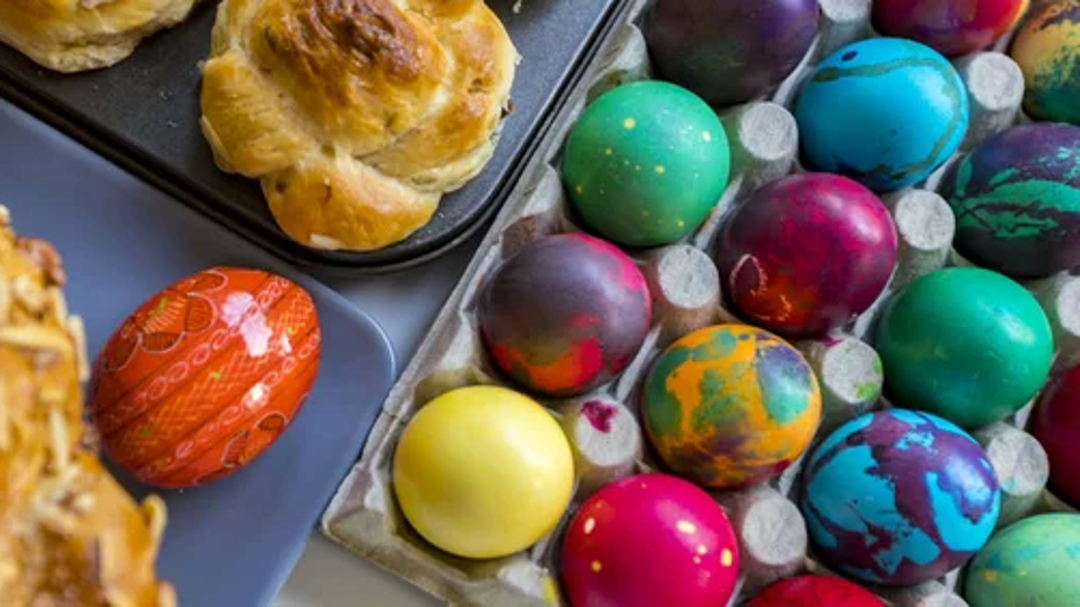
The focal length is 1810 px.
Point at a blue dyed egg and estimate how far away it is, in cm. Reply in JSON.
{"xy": [900, 498], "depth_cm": 44.1}
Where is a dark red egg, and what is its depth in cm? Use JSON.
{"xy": [807, 255], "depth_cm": 46.4}
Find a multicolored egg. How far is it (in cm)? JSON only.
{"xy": [205, 375], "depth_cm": 42.8}
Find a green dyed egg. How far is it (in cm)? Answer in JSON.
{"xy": [964, 345], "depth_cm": 46.0}
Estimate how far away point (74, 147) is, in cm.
48.2
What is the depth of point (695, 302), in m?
0.47
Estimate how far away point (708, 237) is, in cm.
49.5
